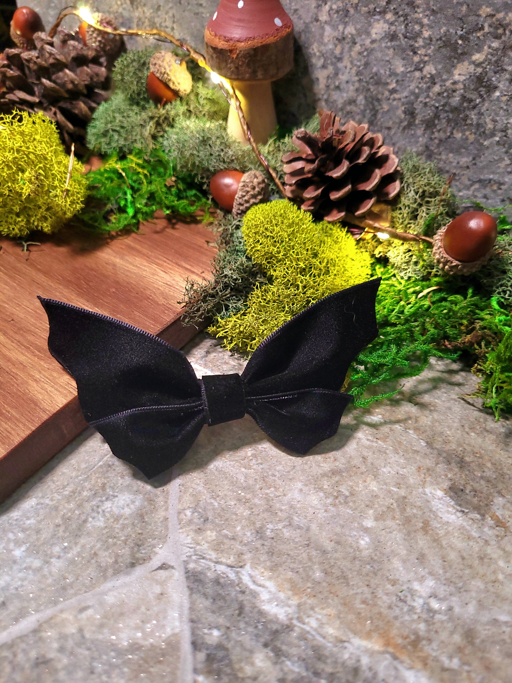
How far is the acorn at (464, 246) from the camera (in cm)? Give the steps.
Opposite edges: (432, 241), (495, 241)
True size ≈ 2.5 cm
Size in pixels = 495 - 432 = 63 px
Focal length ≈ 440 px
Depth = focal length × true size / size in pixels = 440 × 2.5 / 63 = 17.5 cm
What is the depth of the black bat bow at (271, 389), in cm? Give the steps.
Opposite edges: (48, 351), (376, 329)
True size ≈ 10.9 cm
Size in pixels = √((376 - 48)² + (351 - 329)²) = 329 px
Depth = focal length × true size / size in pixels = 440 × 10.9 / 329 = 14.6 cm
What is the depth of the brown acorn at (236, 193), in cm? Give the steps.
Opposite edges: (211, 192), (269, 192)
True size ≈ 2.7 cm
Size in pixels = 269 - 211 = 58 px
Depth = focal length × true size / size in pixels = 440 × 2.7 / 58 = 20.5 cm
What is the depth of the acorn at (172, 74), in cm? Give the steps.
Opposite edges: (163, 51), (163, 105)
True size ≈ 2.9 cm
Size in pixels = 105 - 51 = 54 px
Depth = focal length × true size / size in pixels = 440 × 2.9 / 54 = 23.6 cm
